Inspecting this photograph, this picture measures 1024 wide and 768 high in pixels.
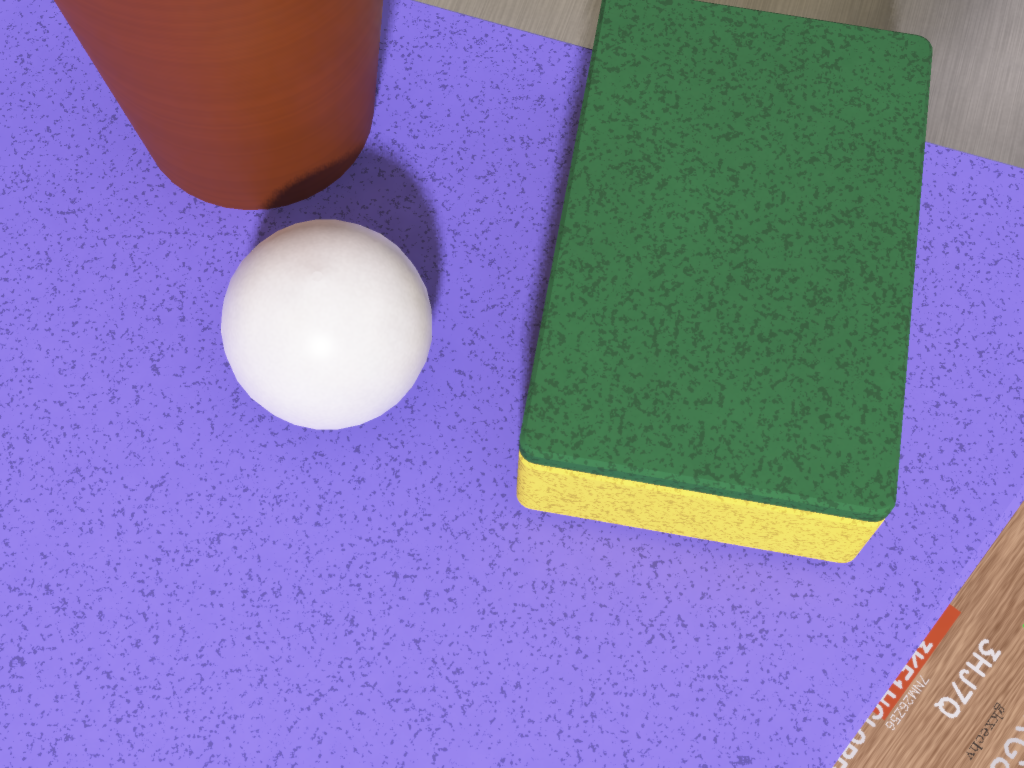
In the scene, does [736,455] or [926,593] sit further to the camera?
[926,593]

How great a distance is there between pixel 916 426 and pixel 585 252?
8.4 centimetres

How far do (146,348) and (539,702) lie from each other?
0.12 meters

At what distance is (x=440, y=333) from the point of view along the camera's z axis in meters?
0.33

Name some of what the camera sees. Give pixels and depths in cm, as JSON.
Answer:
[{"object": "sponge", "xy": [732, 280], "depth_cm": 30.1}]

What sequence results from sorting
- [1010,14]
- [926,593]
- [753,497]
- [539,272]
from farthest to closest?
[1010,14] → [539,272] → [926,593] → [753,497]

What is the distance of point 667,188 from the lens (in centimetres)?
30.9

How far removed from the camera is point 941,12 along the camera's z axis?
0.37 m

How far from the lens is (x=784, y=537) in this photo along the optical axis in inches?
11.95

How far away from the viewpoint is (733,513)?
0.30m

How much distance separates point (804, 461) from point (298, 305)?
0.329 feet

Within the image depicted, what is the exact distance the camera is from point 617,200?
12.12 inches

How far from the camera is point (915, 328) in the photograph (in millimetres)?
336

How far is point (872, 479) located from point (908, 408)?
4.9cm

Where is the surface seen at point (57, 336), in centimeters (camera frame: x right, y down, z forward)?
(-9.9, -1.0, 33.2)

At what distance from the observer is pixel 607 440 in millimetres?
287

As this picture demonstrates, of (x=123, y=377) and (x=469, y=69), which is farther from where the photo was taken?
(x=469, y=69)

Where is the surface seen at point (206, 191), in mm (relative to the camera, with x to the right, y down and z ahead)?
(-68, -43, 339)
